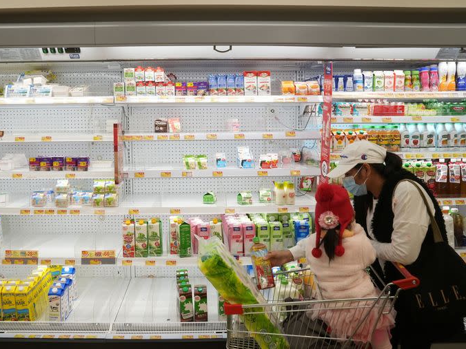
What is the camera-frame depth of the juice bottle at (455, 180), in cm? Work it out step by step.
Edge pixels: (456, 159), (456, 196)
True size across the view ≈ 35.8 cm
Size in pixels = 196 − 159 = 37 px
Focal length ≈ 390 px
Depth = focal length × true size ÷ size in pixels = 390 × 35.8 ÷ 37 = 377.4 cm
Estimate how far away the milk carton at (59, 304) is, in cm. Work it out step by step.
Edge pixels: (57, 286), (59, 321)
True size across the view ≈ 28.3 cm
Size in pixels = √((59 − 57)² + (321 − 286)²) = 35 px
Depth = focal length × true size ÷ size in pixels = 390 × 28.3 ÷ 35 = 315.3 cm
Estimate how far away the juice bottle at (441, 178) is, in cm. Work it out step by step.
Edge pixels: (441, 161), (442, 196)
True size across the view ≈ 34.0 cm
Size in pixels = √((442 − 441)² + (196 − 161)²) = 35 px
Depth = focal length × true size ÷ size in pixels = 390 × 34.0 ÷ 35 = 378.9 cm
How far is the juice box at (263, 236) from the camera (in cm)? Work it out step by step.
Edge pixels: (265, 220), (267, 248)
True size across the view ≈ 25.2 cm
Size in pixels = √((267 − 265)² + (248 − 220)²) = 28 px
Depth = focal length × true size ÷ size in pixels = 390 × 25.2 ÷ 28 = 351.0 cm
